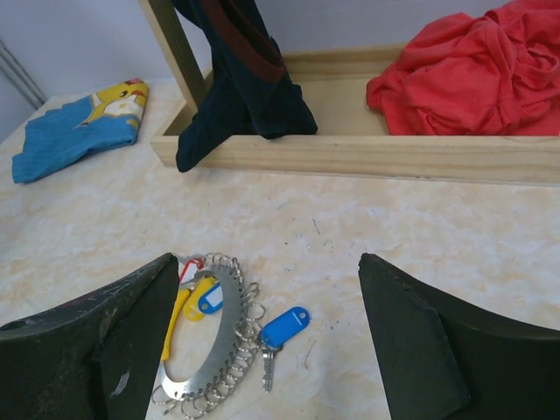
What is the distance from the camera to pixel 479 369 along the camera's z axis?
0.065 m

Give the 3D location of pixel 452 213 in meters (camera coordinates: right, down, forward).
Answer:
(0.182, 0.001, 0.358)

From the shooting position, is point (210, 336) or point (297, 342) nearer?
point (297, 342)

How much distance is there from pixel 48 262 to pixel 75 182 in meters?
0.165

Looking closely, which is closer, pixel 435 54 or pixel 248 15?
pixel 248 15

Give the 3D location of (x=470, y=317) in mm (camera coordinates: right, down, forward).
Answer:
(42, 23, 75)

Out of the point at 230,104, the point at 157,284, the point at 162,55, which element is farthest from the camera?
the point at 162,55

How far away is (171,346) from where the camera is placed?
1.106 ft

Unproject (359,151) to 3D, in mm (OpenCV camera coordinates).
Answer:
(91, -70, 393)

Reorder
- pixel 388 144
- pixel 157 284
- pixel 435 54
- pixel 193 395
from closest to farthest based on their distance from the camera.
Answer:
pixel 157 284 < pixel 193 395 < pixel 388 144 < pixel 435 54

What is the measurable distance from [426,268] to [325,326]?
11.2 cm

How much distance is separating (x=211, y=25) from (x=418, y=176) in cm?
27.1

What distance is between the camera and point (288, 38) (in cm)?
58.3

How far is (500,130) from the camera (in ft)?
1.180

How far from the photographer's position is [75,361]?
73 mm

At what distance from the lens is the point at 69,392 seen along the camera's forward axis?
70 millimetres

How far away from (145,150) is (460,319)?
0.586 m

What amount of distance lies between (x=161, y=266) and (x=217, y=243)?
27.8 centimetres

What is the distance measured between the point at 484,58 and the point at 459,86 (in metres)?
0.046

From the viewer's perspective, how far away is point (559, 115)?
36.7 cm

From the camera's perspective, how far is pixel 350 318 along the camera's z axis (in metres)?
0.313

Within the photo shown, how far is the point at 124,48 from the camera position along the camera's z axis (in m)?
0.701

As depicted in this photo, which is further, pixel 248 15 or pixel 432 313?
pixel 248 15
